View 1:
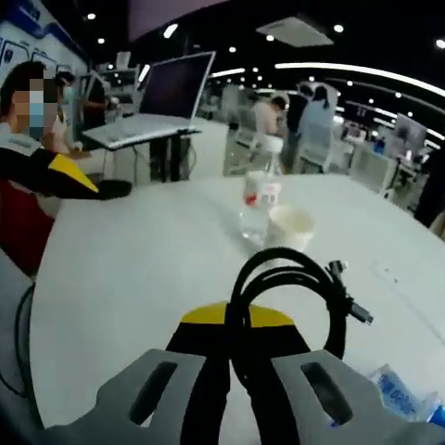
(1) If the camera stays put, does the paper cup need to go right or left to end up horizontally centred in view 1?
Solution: left
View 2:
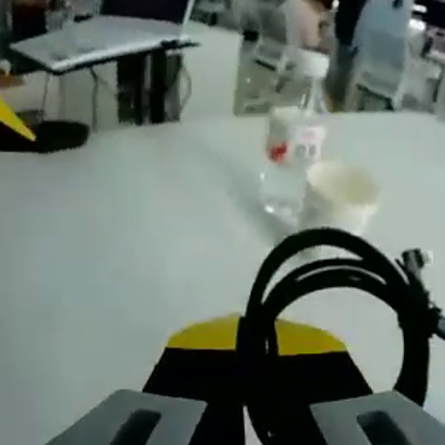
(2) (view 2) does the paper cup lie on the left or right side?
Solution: right
